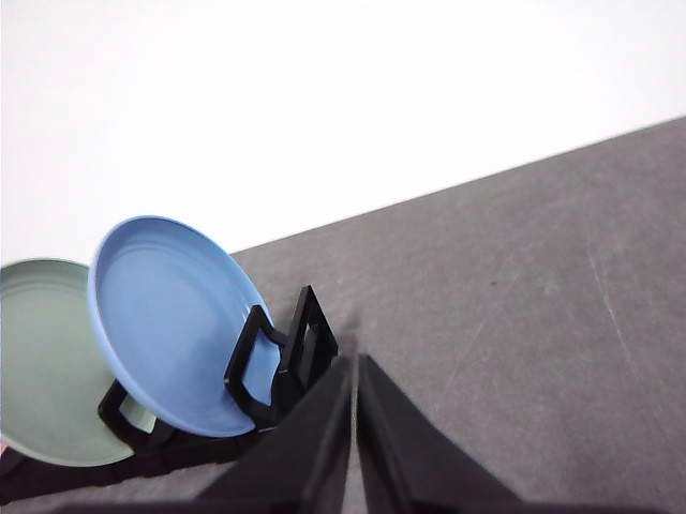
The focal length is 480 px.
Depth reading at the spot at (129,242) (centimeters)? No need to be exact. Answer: 39 centimetres.
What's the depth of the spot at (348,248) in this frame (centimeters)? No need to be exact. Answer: 68 centimetres.
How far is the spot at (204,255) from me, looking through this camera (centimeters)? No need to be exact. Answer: 47 centimetres.
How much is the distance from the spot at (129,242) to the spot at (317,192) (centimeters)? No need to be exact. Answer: 40 centimetres.
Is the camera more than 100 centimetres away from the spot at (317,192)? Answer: No.
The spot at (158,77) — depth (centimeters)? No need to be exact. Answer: 68 centimetres.
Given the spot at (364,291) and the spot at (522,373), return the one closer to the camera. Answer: The spot at (522,373).
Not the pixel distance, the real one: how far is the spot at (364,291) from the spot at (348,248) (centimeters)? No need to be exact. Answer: 13 centimetres.
